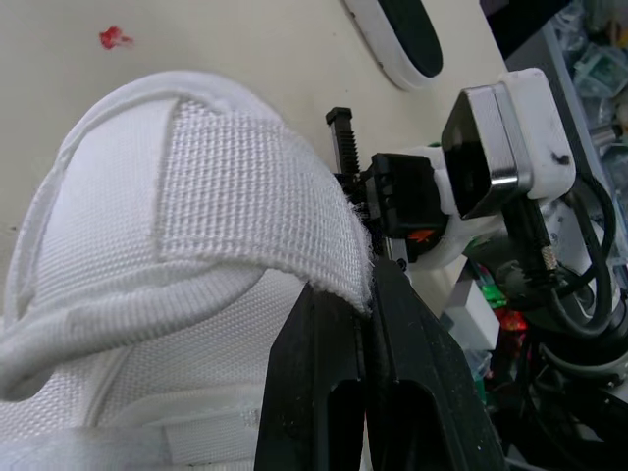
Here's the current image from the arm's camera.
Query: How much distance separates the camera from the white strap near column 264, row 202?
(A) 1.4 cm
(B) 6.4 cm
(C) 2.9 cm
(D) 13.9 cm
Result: B
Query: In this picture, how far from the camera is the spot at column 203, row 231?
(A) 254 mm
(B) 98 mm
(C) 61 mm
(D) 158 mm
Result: C
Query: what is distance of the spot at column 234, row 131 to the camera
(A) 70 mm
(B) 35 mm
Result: A
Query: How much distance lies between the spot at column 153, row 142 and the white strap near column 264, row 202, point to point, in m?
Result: 0.026 m.
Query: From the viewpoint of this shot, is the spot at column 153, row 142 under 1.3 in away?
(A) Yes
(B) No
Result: B
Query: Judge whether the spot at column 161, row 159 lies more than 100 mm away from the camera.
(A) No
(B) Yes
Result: A
